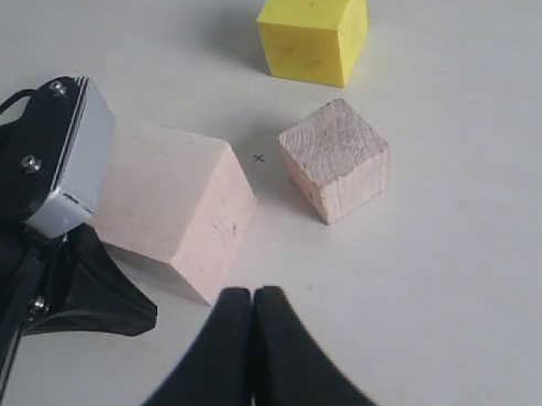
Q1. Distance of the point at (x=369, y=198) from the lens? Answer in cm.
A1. 35.7 cm.

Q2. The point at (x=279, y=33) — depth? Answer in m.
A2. 0.376 m.

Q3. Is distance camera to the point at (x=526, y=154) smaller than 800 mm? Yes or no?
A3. Yes.

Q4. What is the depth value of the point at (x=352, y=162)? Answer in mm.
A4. 318 mm.

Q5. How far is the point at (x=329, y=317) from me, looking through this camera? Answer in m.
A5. 0.330 m.

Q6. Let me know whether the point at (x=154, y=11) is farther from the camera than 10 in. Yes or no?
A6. Yes.

